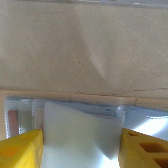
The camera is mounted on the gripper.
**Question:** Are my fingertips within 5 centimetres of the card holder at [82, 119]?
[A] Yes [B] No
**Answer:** A

